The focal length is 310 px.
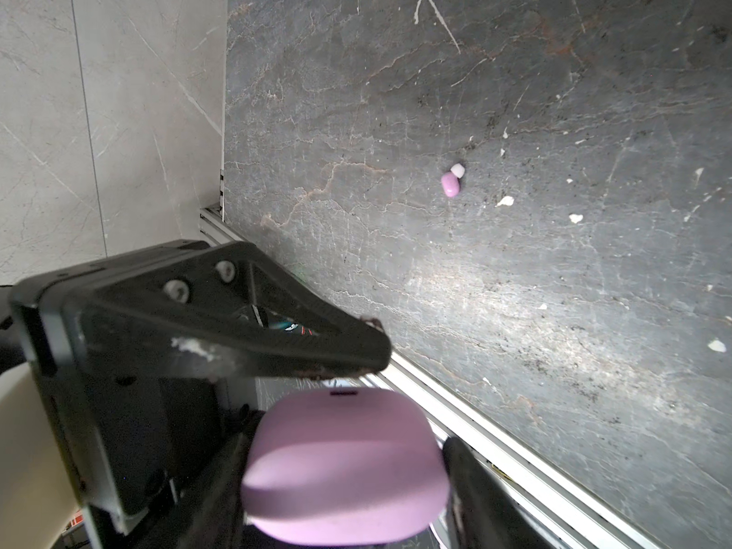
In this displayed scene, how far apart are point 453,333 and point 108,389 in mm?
299

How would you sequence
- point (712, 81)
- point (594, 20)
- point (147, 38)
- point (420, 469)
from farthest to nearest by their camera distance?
1. point (147, 38)
2. point (594, 20)
3. point (712, 81)
4. point (420, 469)

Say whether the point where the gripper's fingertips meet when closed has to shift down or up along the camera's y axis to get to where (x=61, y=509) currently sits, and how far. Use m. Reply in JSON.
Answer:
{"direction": "down", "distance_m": 0.018}

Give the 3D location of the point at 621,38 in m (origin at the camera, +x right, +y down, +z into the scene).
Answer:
(0.167, -0.146, 0.215)

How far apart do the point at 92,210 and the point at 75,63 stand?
0.673ft

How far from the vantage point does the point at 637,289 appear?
23.5 cm

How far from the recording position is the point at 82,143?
45.1 cm

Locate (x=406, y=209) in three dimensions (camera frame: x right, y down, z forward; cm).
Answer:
(4.1, -6.5, 33.7)

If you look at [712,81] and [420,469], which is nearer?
[420,469]

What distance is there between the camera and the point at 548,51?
0.239 metres

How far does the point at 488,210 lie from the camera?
286 millimetres

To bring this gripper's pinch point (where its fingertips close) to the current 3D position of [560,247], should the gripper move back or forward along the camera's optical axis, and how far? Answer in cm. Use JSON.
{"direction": "forward", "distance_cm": 16.4}

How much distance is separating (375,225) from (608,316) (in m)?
0.227

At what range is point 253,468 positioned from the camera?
0.254 feet

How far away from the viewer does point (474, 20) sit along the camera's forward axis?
0.264m

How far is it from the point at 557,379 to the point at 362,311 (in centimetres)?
21.8

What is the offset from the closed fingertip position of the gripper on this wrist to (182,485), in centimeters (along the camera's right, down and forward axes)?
(-6.0, 2.2, 1.4)

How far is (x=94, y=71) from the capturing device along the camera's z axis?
43.0 centimetres

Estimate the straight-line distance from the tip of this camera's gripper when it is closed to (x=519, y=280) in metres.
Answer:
0.239

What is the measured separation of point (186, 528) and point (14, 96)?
0.604 meters

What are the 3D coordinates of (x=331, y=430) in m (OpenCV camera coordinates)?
(-0.009, 0.039, 0.081)

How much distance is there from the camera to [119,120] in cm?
47.4

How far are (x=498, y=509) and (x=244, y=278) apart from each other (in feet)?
0.322

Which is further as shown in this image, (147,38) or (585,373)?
(147,38)

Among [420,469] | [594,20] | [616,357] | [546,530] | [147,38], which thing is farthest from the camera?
[147,38]

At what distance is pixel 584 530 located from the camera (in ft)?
0.947

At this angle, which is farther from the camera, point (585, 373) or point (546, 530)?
point (546, 530)
